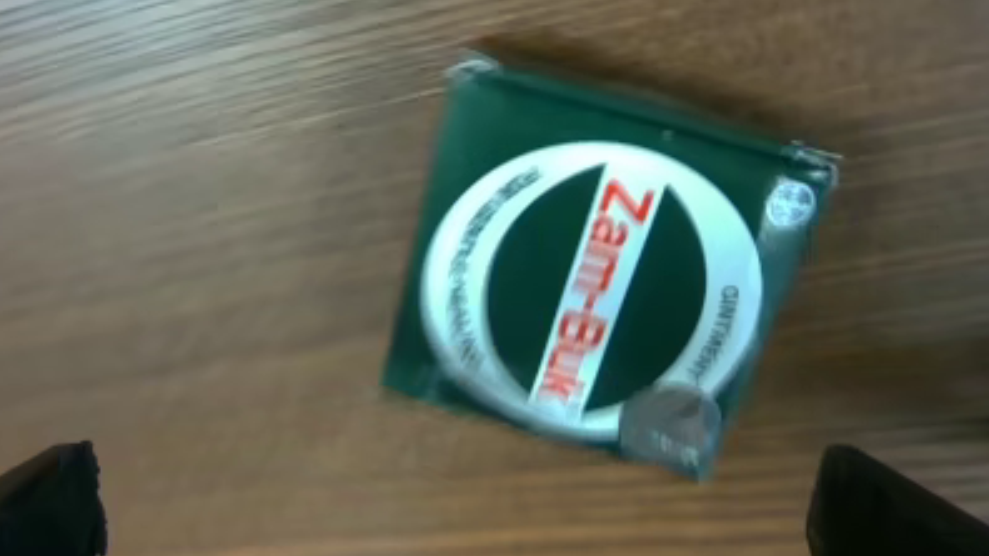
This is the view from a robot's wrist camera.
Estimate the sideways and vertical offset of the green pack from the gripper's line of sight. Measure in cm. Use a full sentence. The planar move that aligns the end effector with the green pack is 2.6cm to the right and 1.0cm up.
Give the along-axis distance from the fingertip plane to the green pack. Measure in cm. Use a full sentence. In the pointing direction, the distance still to close between the jaws and the green pack is 4.6cm.
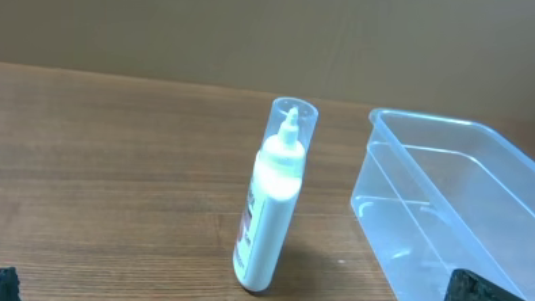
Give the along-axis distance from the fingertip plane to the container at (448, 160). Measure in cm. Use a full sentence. In the pointing direction, the distance still to close between the jaws and the container at (448, 160) is 29.8cm.
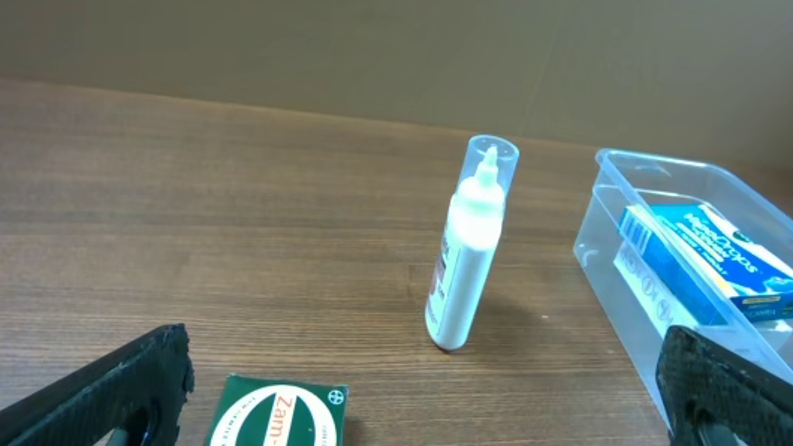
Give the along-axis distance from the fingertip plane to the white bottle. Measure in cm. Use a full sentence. In the pointing direction, the distance still to close between the jaws and the white bottle is 17.0cm.
